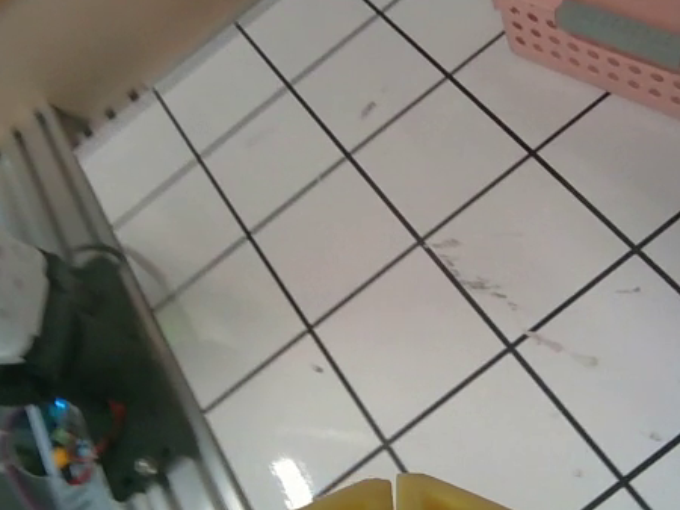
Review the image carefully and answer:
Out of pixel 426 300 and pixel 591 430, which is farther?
pixel 426 300

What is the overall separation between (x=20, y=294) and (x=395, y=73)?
316mm

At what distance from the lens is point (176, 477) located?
1.364 ft

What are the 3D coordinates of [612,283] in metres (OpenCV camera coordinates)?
(0.170, 0.018, 0.360)

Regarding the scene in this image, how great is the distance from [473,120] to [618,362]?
20.5 centimetres

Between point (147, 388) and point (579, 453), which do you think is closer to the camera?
point (579, 453)

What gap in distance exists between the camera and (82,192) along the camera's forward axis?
1.858 ft

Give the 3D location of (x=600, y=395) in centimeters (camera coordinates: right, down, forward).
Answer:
(15.3, 8.2, 33.7)

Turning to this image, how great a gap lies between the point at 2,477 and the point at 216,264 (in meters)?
0.238

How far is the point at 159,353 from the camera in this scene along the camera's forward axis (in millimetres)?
459

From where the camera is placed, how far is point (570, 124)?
415 mm

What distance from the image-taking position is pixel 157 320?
47.8 centimetres

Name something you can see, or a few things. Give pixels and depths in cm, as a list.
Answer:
- pink basket (653, 56): 32.8 cm

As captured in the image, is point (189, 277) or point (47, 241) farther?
point (47, 241)

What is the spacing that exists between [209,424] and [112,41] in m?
0.411

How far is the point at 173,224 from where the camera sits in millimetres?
513

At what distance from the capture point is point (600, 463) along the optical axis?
32.3 cm

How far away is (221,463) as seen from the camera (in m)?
0.408
